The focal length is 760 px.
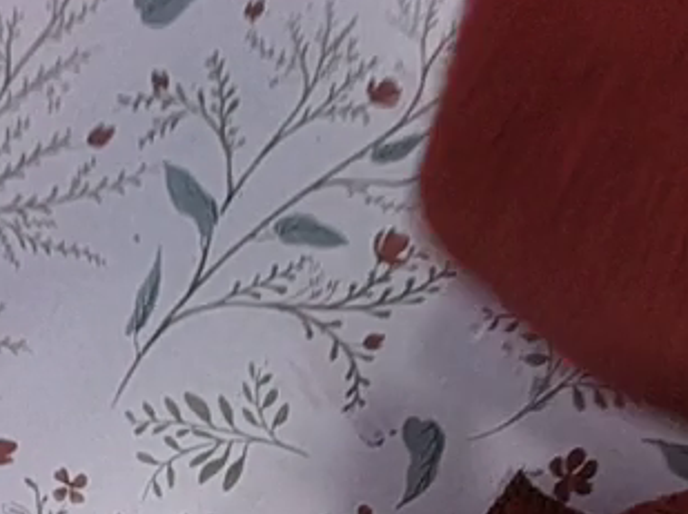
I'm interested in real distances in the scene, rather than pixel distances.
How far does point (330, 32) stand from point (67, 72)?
9.4 centimetres

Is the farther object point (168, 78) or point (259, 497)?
point (168, 78)

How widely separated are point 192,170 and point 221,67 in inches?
1.49

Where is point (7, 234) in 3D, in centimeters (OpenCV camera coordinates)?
(-11.3, -0.7, 23.9)

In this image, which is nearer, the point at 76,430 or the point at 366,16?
the point at 76,430

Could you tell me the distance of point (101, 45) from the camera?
25.2 centimetres

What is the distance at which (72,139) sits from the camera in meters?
0.246

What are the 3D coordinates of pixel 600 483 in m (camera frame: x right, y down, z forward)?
(0.082, 0.073, 0.227)

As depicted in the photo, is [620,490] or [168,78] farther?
[168,78]

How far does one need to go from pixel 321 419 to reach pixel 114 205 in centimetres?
9.6

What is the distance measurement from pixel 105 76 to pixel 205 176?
0.174 ft

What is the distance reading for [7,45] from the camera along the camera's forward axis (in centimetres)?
25.2

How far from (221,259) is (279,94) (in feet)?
0.193

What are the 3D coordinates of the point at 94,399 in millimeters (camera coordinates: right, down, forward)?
(-79, 46, 229)

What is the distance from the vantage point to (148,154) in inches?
9.65

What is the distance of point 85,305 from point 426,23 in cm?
15.0

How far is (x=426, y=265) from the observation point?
24.0cm

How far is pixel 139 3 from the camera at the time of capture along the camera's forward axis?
10.08 inches

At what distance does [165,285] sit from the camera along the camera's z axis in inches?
9.33

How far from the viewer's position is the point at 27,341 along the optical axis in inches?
9.14

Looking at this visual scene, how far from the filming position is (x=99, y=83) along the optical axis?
25.0 cm
